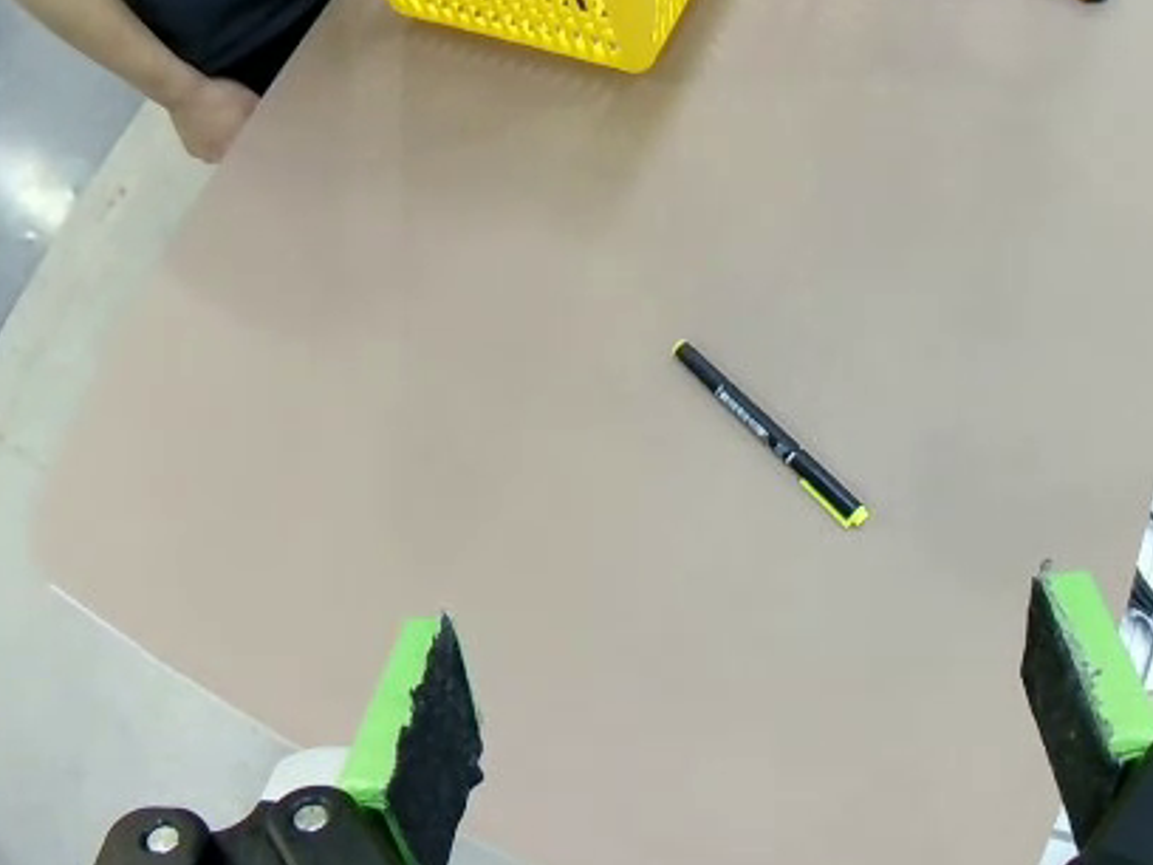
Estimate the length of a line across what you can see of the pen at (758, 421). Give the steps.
True span ≈ 13.2 cm
Opposite edges: (680, 343), (860, 523)
Span in pixels = √((860 - 680)² + (523 - 343)²) = 255 px
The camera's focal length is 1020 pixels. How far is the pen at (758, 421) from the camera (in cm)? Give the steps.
Distance = focal length × true span / span in pixels = 1020 × 13.2 / 255 = 52.8 cm
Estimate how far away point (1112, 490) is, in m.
0.491
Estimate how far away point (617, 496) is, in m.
0.512
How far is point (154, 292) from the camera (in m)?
0.585
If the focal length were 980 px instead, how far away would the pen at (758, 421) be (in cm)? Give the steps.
Distance = focal length × true span / span in pixels = 980 × 13.2 / 255 = 50.7 cm
